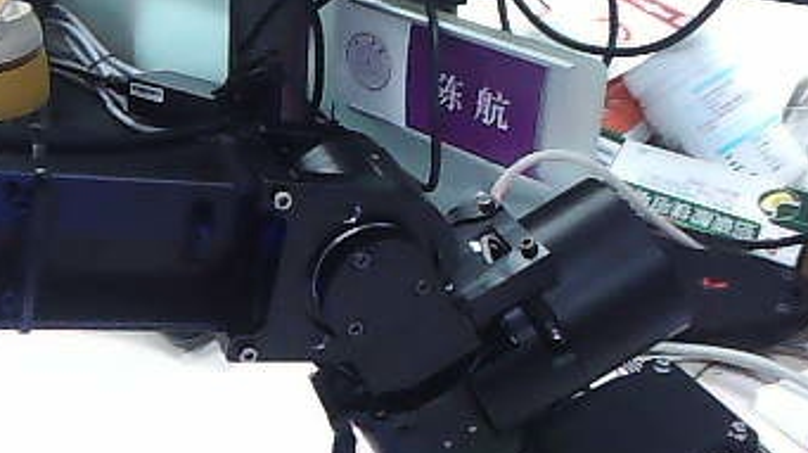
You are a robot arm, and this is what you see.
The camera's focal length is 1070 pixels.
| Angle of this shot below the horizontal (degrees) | 33 |
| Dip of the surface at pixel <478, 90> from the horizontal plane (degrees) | 90 |
